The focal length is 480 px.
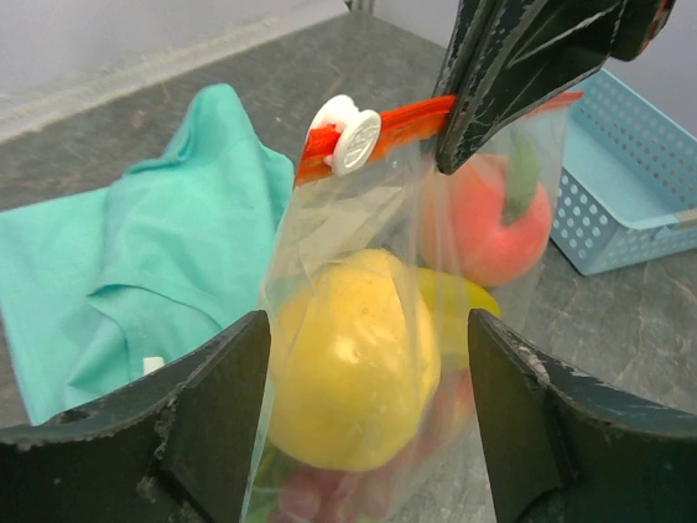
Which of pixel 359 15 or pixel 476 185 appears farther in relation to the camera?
pixel 359 15

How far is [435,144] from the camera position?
0.156m

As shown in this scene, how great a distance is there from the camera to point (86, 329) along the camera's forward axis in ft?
1.259

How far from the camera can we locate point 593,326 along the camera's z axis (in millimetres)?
441

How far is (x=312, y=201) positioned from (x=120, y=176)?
0.431m

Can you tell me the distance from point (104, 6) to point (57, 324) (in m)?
0.392

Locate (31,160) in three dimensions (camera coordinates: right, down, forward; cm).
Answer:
(-32.6, -10.4, 51.0)

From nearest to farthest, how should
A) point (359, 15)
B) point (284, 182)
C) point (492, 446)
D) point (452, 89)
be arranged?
point (492, 446) < point (452, 89) < point (284, 182) < point (359, 15)

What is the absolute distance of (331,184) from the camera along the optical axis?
0.480 ft

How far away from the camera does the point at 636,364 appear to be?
417 mm

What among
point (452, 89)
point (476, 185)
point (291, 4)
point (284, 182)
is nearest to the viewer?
point (452, 89)

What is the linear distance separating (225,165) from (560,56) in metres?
0.372

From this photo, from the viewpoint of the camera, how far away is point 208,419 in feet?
0.312

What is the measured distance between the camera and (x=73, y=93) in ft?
1.897

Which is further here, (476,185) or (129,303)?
(129,303)

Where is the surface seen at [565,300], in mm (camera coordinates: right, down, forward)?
(211, 38, 458)

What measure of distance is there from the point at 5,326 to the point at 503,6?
409 millimetres

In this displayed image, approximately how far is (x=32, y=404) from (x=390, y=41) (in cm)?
71.7

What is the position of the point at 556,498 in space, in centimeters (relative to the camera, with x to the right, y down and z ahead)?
(3.4, 3.9, 7.7)

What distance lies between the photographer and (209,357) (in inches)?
4.19

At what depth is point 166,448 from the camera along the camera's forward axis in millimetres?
77

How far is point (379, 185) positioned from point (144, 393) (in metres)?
0.095
